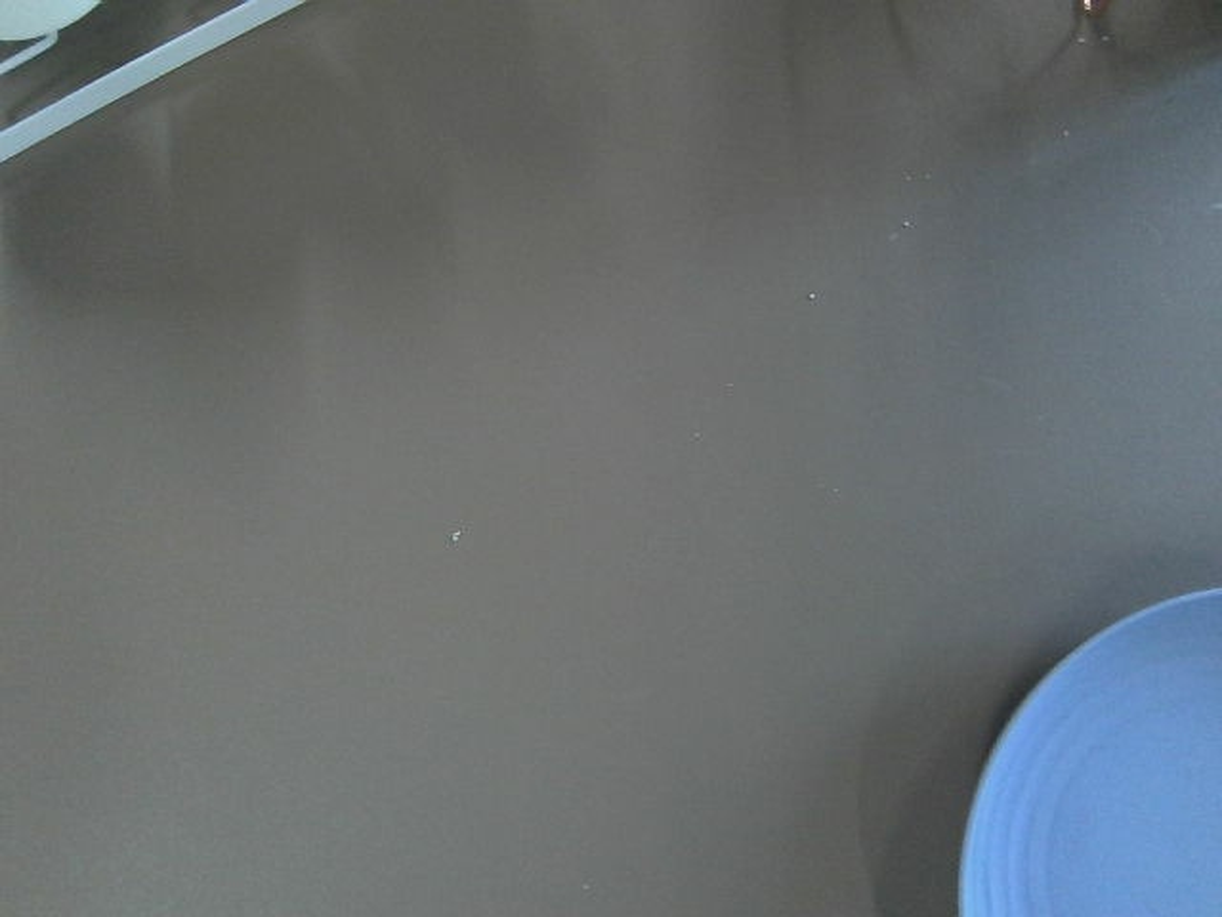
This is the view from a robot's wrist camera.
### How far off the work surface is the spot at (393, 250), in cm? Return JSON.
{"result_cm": 0.0}

